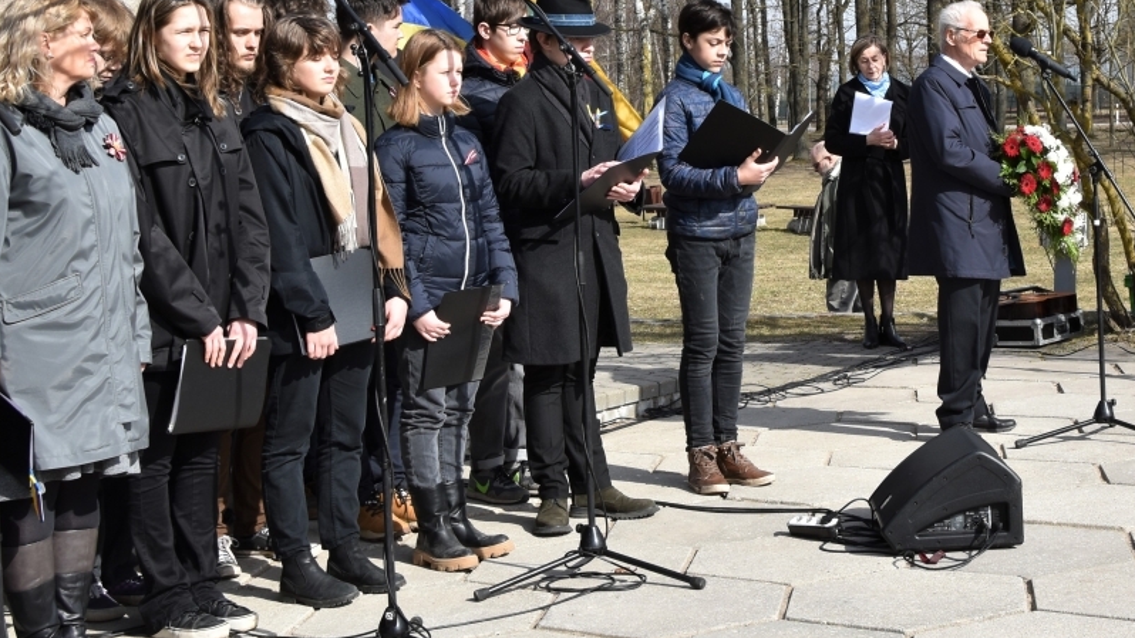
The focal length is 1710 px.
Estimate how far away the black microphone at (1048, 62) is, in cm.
674.6
